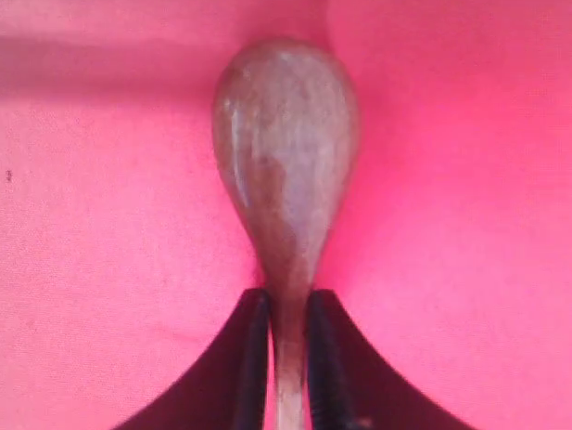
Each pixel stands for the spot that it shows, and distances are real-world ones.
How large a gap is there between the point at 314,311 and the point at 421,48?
7.9 centimetres

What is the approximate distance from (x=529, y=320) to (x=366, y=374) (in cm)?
7.7

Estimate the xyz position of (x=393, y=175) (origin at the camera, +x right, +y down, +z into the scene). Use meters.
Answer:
(0.030, -0.011, 0.129)

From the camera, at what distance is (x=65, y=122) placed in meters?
0.124

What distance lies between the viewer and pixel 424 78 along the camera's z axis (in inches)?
5.03

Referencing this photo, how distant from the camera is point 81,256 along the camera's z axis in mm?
126

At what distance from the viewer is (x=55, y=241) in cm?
12.5

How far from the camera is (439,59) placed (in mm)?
128

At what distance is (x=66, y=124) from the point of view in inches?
4.90

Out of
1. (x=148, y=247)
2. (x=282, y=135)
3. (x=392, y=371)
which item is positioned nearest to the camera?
(x=392, y=371)

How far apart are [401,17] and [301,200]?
0.203 feet

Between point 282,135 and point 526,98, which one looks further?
point 526,98

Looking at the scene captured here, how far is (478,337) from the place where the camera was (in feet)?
0.436

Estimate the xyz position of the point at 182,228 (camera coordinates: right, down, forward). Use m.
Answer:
(-0.029, 0.004, 0.127)

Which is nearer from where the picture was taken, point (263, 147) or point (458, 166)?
point (263, 147)

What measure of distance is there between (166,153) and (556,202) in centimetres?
11.1

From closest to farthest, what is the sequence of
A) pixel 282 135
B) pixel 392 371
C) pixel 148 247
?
pixel 392 371 → pixel 282 135 → pixel 148 247

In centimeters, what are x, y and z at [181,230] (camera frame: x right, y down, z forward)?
(-2.9, 0.4, 12.7)

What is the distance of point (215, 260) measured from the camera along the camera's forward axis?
12.8 centimetres

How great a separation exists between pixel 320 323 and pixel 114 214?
6.5 centimetres

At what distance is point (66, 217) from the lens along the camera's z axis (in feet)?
0.410

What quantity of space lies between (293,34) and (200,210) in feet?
0.181

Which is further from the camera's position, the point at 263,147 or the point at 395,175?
the point at 395,175
